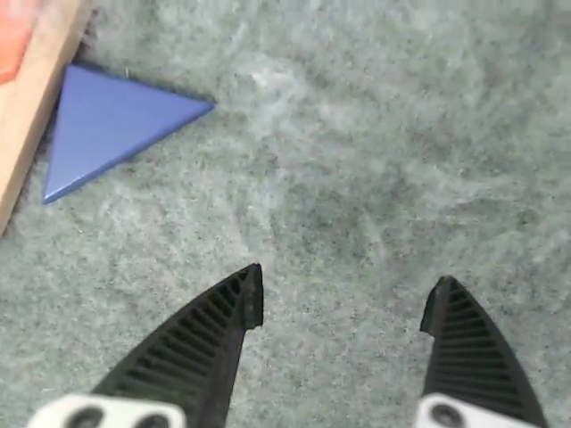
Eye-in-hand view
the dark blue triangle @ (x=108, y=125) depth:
0.134 m
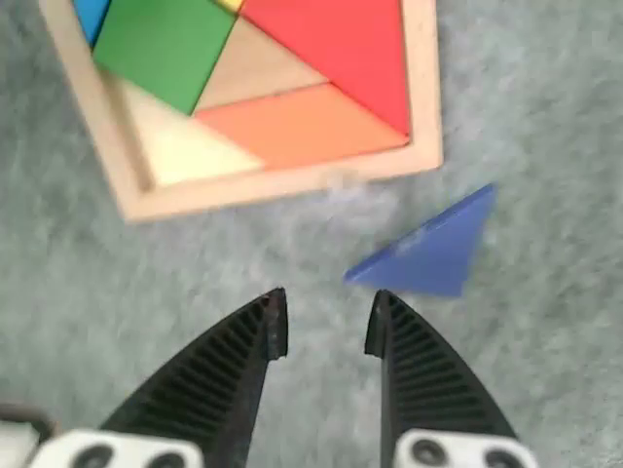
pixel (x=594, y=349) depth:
0.210 m
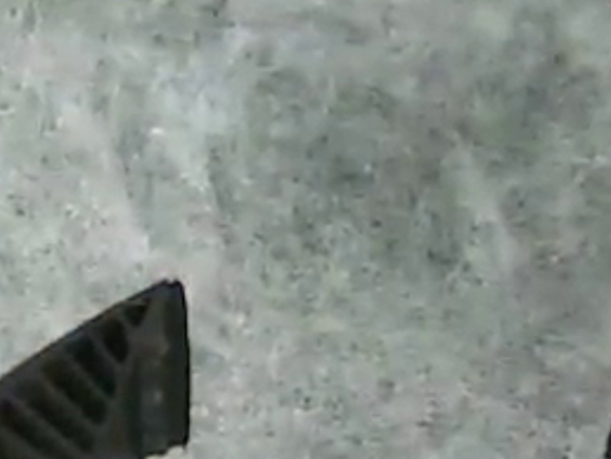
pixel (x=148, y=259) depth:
0.154 m
